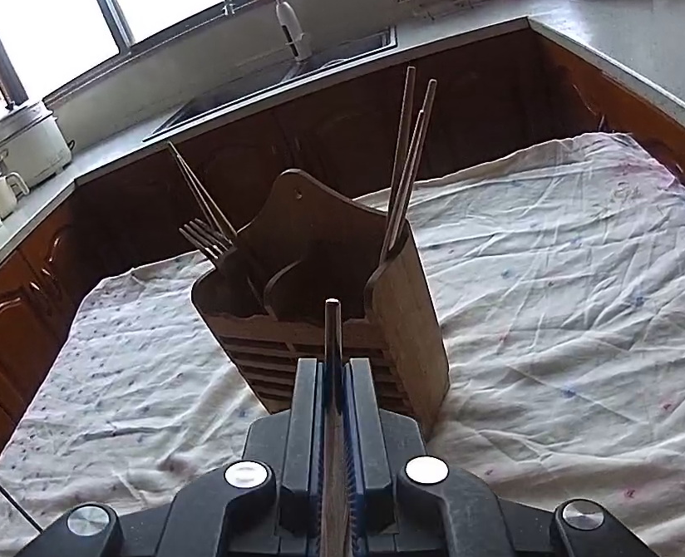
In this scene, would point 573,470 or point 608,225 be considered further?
point 608,225

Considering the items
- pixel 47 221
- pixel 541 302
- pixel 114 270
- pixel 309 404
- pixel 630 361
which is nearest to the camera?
pixel 309 404

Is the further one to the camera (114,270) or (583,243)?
(114,270)

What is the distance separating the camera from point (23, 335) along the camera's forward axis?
116.8cm

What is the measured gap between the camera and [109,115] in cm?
193.1

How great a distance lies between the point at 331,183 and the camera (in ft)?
4.640

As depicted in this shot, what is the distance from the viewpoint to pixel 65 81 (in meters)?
2.011

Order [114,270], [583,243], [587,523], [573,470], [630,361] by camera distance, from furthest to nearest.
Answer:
[114,270], [583,243], [630,361], [573,470], [587,523]

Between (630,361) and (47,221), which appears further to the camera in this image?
(47,221)

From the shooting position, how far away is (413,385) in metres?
0.326

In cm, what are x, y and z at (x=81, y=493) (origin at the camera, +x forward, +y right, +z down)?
(40.4, -24.0, 20.5)

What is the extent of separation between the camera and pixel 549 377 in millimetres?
346

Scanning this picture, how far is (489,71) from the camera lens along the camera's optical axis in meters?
1.178

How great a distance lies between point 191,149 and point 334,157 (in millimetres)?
407

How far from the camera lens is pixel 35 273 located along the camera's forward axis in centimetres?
125.2

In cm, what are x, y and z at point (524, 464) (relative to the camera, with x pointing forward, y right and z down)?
(29.9, 11.6, 12.0)

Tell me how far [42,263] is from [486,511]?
59.15 inches

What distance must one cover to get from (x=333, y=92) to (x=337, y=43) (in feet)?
1.706

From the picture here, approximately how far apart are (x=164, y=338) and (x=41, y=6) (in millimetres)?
2125

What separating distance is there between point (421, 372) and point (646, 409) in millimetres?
157

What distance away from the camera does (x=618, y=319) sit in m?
0.357

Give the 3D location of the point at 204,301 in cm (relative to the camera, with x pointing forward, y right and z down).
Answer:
(35.8, -9.8, 1.7)

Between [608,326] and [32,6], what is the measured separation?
8.264ft
